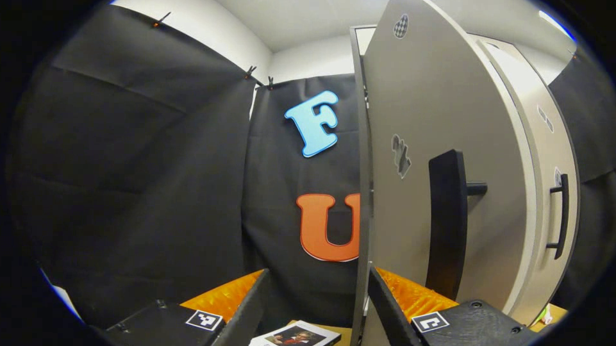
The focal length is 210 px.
farther target (the surface at column 321, row 157, the surface at column 163, row 177) ... The surface at column 321, row 157
est. distance the surface at column 321, row 157 to the surface at column 341, row 316 ... 80 cm
farther object (the surface at column 261, row 152 | the surface at column 179, row 279) ... The surface at column 261, row 152
